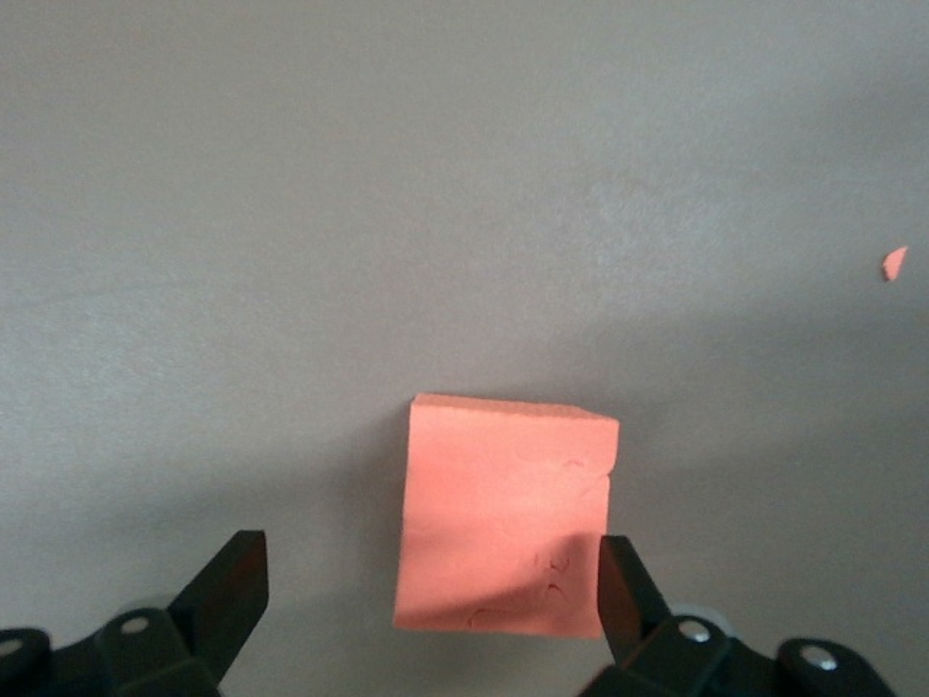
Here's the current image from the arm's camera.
the orange block located at x=508, y=478 relative offset (hand frame) (cm; count left and down and forward as positive) = [-2.1, -3.0, -1.1]
